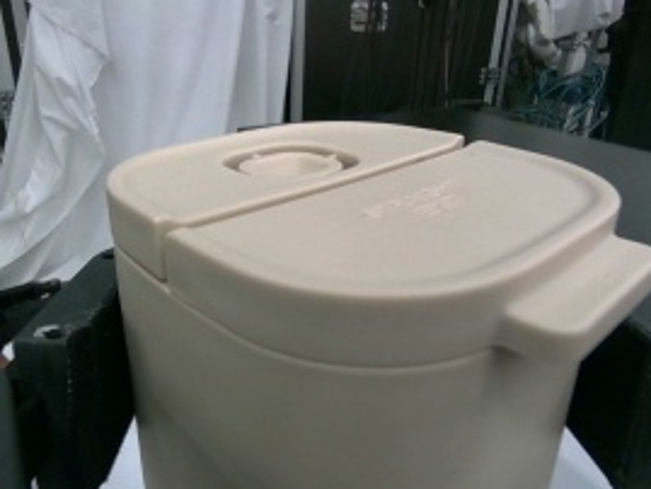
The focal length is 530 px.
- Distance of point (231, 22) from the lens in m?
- Roughly 1.70 m.
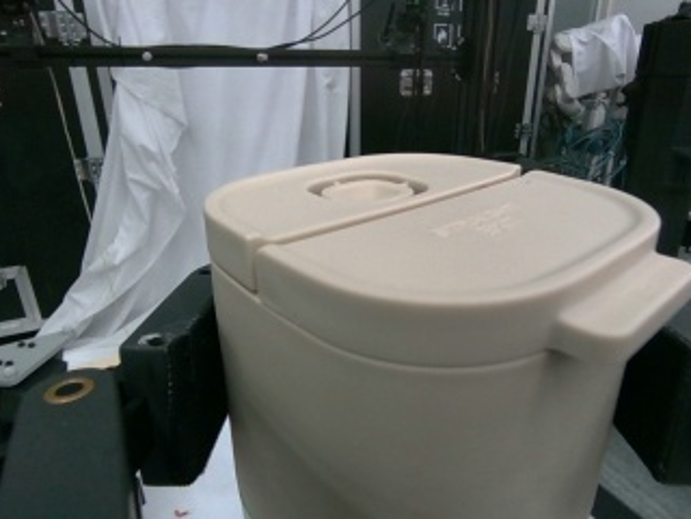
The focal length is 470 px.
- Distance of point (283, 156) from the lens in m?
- Roughly 1.82 m.
